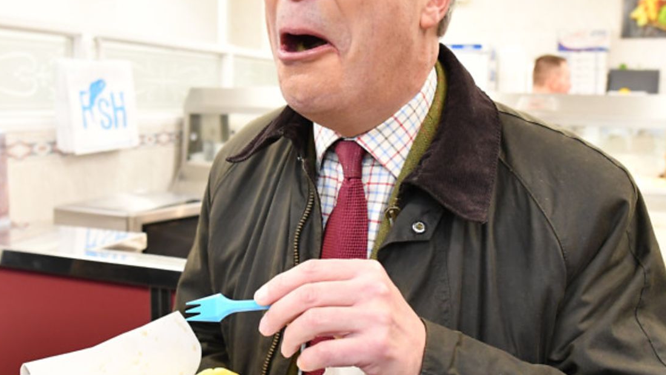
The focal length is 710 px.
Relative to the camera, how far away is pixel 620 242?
3.33 ft

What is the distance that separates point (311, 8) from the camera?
3.35 feet

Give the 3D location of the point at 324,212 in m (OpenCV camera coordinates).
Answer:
(-0.01, 0.04, 1.21)

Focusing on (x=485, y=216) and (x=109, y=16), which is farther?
(x=109, y=16)

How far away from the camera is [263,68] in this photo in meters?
4.87

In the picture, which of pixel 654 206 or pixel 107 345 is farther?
pixel 654 206

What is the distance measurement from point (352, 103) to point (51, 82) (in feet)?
7.24

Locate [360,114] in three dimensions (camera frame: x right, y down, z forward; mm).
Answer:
(43, -113, 1090)

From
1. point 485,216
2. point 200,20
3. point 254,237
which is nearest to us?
point 485,216

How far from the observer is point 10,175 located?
2666mm

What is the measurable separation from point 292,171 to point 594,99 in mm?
2256

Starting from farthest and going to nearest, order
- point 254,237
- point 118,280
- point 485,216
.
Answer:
point 118,280 > point 254,237 > point 485,216

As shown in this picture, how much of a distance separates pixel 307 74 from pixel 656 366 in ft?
2.10

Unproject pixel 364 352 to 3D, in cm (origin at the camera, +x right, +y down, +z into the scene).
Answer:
(4, 19, 82)

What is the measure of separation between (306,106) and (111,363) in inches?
19.2

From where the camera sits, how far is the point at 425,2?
1083 mm

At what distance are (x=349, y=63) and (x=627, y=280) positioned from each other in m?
0.51

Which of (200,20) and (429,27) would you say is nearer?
(429,27)

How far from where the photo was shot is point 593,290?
3.26ft

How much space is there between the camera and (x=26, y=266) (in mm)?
2050

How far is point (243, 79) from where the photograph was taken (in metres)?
4.56

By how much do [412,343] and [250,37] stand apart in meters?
9.03

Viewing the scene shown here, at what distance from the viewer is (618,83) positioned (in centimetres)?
654
